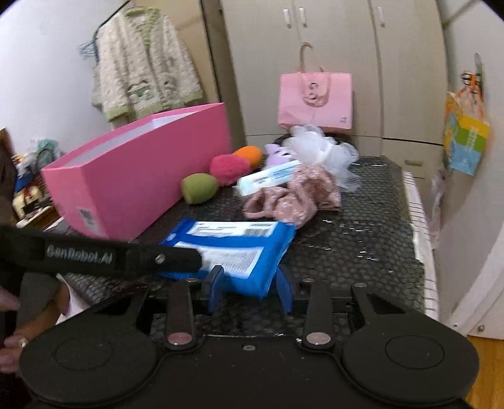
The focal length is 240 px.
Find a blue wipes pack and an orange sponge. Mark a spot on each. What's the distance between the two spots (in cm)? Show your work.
Blue wipes pack: at (249, 250), depth ≈ 16.1 cm
Orange sponge: at (252, 154), depth ≈ 35.9 cm
Difference across the image ≈ 12.4 cm
Depth difference = 35.9 − 16.1 = 19.8 cm
Distance = √(difference across the image² + depth difference²) = √(12.4² + 19.8²) = 23.4 cm
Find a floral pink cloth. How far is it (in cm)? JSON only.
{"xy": [312, 189], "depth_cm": 22.4}
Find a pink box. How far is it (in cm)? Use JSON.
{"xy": [112, 186], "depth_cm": 22.5}
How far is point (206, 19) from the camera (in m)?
0.692
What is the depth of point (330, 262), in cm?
18.9
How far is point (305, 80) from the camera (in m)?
0.852
